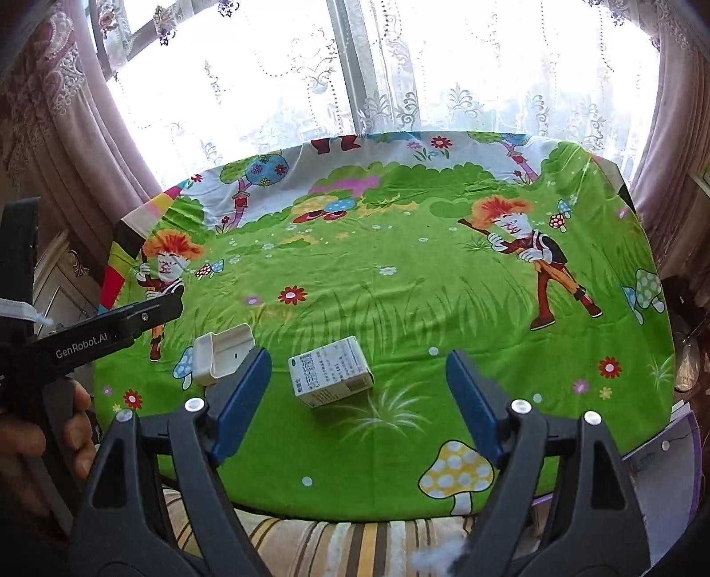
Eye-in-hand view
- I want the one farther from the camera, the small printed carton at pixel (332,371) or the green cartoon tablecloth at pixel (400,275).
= green cartoon tablecloth
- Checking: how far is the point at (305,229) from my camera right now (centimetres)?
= 44.5
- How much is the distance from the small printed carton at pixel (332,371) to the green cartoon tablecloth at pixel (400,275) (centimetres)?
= 15.8
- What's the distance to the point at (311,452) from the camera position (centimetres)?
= 21.2
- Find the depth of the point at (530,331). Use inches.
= 9.9
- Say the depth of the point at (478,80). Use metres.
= 0.457
